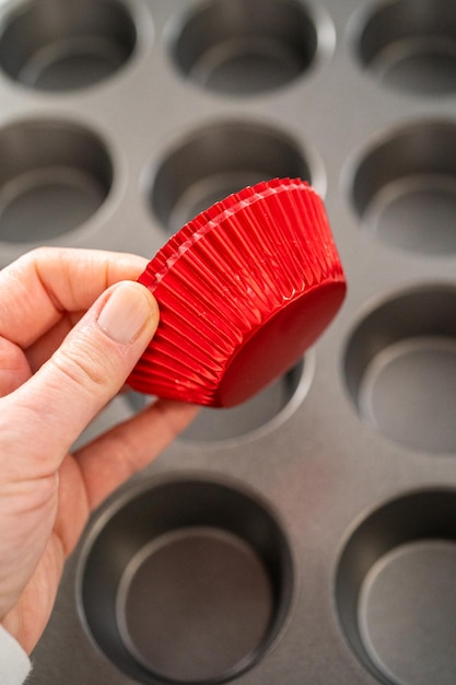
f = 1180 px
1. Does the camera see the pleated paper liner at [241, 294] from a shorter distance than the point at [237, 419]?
yes
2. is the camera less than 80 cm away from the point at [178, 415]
yes
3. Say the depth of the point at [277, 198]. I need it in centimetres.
30.9 cm
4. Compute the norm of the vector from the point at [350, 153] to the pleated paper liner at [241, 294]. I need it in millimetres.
143 mm
